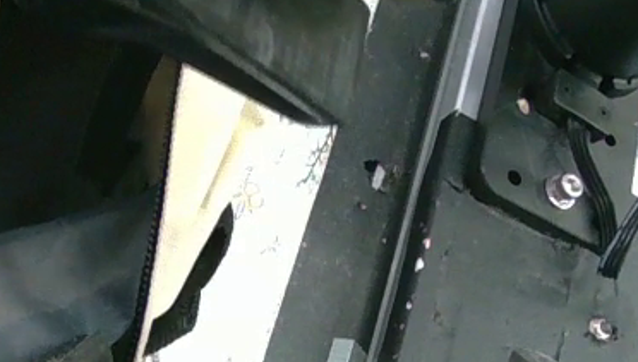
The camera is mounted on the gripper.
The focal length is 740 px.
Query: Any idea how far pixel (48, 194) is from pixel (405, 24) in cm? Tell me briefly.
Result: About 17.3cm, straight-line.
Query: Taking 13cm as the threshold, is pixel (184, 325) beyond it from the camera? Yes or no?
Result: Yes
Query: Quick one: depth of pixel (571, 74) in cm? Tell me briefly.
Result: Roughly 30.0cm from the viewpoint.
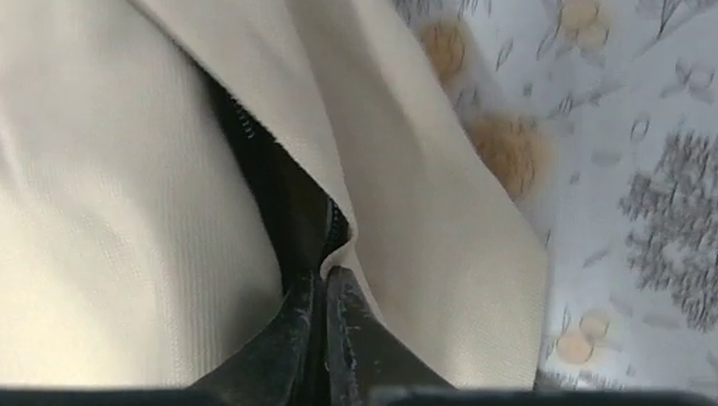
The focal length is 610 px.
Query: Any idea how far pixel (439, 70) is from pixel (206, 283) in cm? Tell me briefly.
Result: About 11.0cm, straight-line.
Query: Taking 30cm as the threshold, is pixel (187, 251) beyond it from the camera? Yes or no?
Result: No
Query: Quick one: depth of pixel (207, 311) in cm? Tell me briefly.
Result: Roughly 13.3cm from the viewpoint.
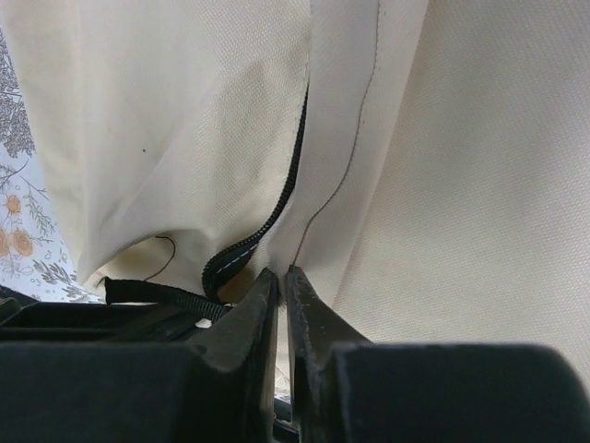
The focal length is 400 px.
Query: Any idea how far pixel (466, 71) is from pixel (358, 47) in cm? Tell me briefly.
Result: About 3.6cm, straight-line.
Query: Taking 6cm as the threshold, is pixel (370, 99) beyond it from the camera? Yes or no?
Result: Yes
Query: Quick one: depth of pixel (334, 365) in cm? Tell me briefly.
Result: Roughly 3.8cm from the viewpoint.
